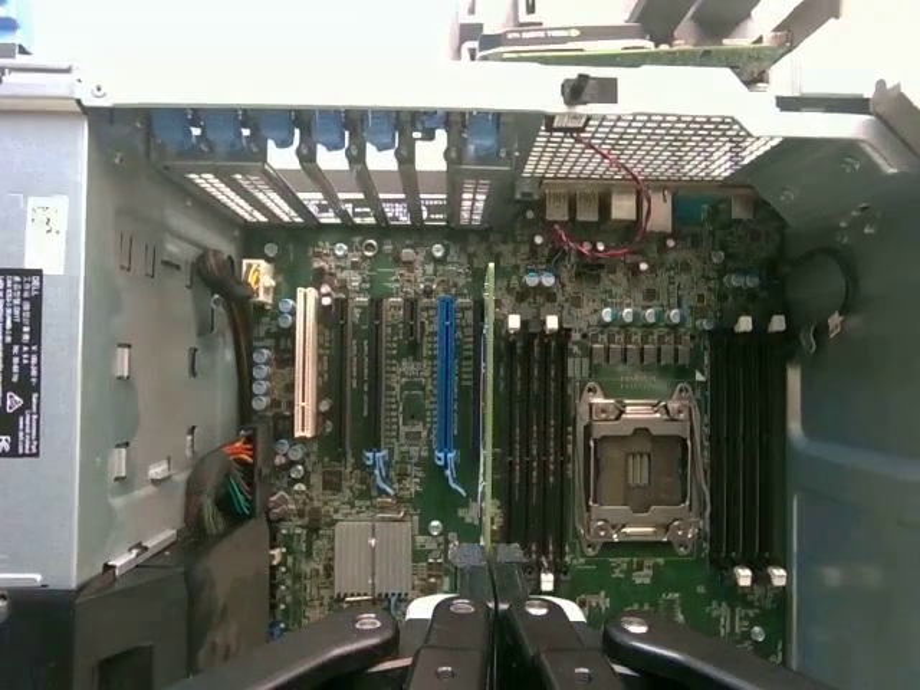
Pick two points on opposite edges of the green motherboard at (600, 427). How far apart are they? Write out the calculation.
Actual size ≈ 30.1 cm
Endpoints: (275, 429), (776, 427)
Size in the image = √((776 − 275)² + (429 − 427)²) = 501 px
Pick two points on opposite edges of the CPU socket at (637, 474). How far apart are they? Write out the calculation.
Actual size ≈ 8.3 cm
Endpoints: (636, 540), (639, 401)
Size in the image = √((639 − 636)² + (540 − 401)²) = 139 px
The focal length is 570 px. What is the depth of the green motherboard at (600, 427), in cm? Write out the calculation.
Distance = focal length × actual size ÷ size in the image = 570 × 30.1 ÷ 501 = 34.2 cm
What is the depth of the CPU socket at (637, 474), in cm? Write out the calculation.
Distance = focal length × actual size ÷ size in the image = 570 × 8.3 ÷ 139 = 34.0 cm
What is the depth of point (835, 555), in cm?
29.9
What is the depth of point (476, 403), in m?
0.337
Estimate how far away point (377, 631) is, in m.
0.085
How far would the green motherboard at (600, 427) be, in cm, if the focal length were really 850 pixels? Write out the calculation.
Distance = focal length × actual size ÷ size in the image = 850 × 30.1 ÷ 501 = 51.1 cm
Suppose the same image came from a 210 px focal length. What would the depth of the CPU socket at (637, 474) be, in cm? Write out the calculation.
Distance = focal length × actual size ÷ size in the image = 210 × 8.3 ÷ 139 = 12.5 cm
